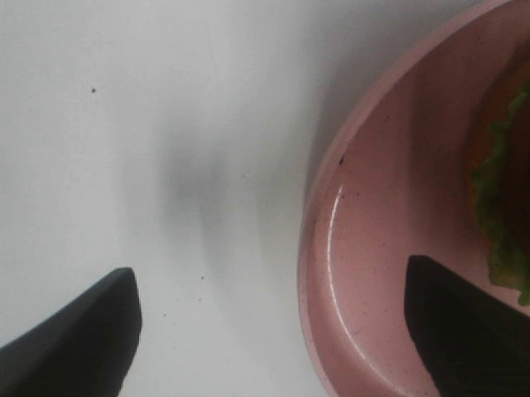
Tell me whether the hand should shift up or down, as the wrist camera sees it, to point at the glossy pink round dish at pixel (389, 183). For pointing at the glossy pink round dish at pixel (389, 183), the required shift in the wrist image is up.
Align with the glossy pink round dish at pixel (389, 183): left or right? For alignment with the glossy pink round dish at pixel (389, 183), the direction of travel is right.
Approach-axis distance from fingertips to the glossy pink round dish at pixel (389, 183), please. For the fingertips to be even with the glossy pink round dish at pixel (389, 183), the arm must advance 53 millimetres.
